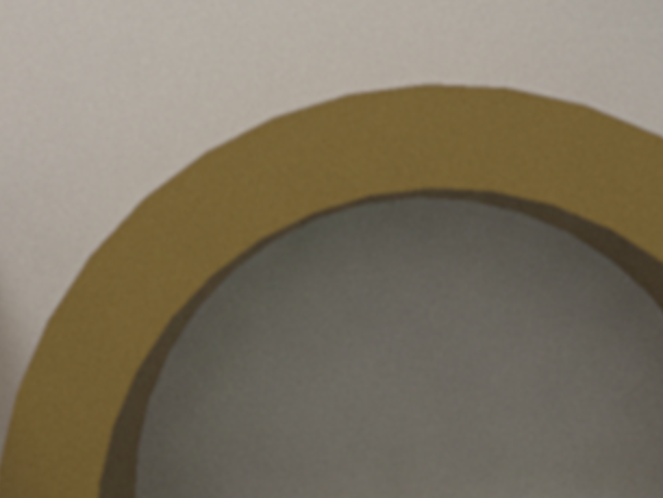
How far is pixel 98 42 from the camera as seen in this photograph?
0.148 m

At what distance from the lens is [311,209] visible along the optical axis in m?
0.124

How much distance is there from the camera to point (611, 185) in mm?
124

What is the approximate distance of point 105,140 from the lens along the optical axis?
14.8 centimetres

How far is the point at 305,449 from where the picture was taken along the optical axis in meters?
0.148

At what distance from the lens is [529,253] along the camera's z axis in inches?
5.81

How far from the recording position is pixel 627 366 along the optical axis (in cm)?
14.7

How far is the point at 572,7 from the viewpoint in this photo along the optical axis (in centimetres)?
14.8

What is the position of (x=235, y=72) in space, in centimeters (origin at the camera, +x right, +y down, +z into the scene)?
(-1.3, -2.3, 14.8)

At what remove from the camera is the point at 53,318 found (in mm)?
124
